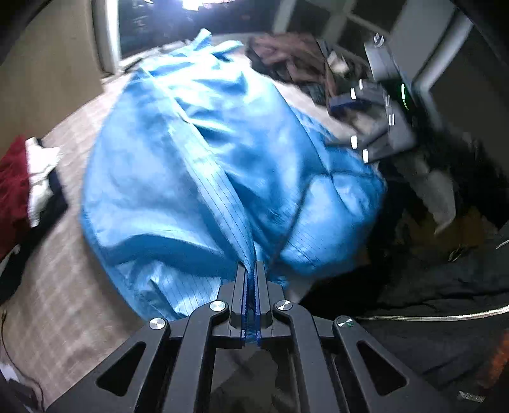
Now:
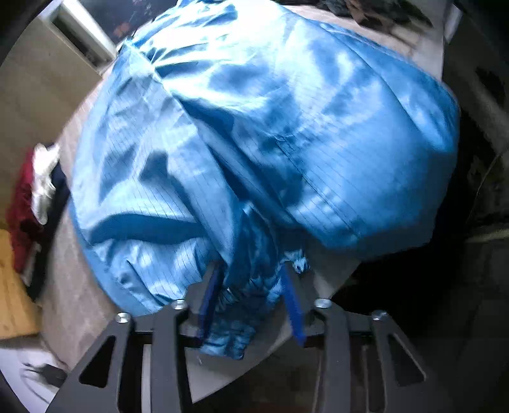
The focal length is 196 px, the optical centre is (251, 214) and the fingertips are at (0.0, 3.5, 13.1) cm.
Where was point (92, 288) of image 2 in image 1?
[100, 303]
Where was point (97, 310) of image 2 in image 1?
[103, 326]
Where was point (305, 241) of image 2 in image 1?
[284, 271]
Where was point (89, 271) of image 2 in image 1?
[96, 287]
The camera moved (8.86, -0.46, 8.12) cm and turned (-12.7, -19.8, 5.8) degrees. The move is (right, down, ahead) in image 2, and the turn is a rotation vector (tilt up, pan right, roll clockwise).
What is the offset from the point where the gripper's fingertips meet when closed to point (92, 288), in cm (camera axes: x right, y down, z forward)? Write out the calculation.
Match in image 1: (100, 303)
Lens distortion: too large to triangulate
Depth: about 17.5 cm
Right of the camera: about -20.4 cm
Down from the camera: about 9.5 cm
From the fingertips = (right, down, depth) - fingertips = (-20.4, 9.5, 17.5) - (0.0, 3.5, 13.1) = (-20.4, 6.0, 4.4) cm
If I closed now, would that point be between the fingertips? no
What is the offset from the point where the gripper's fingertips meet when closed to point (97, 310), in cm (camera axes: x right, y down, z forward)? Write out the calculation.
Match in image 1: (103, 326)
Lens distortion: too large to triangulate
Depth: about 16.8 cm
Right of the camera: about -19.7 cm
Down from the camera: about 12.3 cm
From the fingertips = (right, down, depth) - fingertips = (-19.7, 12.3, 16.8) - (0.0, 3.5, 13.1) = (-19.7, 8.8, 3.7) cm
If I closed now, would that point be between the fingertips? no
